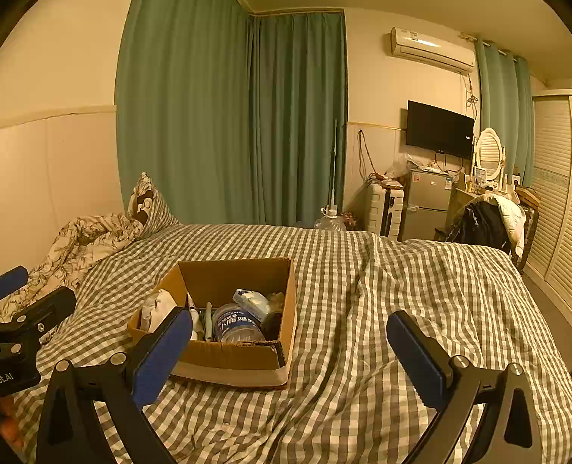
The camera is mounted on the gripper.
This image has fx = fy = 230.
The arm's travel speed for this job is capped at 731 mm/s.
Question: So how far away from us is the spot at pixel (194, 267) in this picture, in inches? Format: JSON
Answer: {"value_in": 16.0}

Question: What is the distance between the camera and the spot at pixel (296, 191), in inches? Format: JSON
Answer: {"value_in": 92.6}

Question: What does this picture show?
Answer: A bedroom seen over a gripper's jaws, with an open cardboard box of assorted items on a bed, long green curtains behind it, and a TV and an air conditioner on the wall.

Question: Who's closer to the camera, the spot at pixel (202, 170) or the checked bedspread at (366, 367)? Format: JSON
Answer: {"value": "checked bedspread at (366, 367)"}

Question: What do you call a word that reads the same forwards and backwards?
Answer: A palindrome

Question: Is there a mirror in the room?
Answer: Yes, there is a mirror on the right side of the room.

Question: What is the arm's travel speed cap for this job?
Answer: The travel speed is capped at 731 mm/s.

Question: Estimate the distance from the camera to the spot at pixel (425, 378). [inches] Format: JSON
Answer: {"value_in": 2.5}

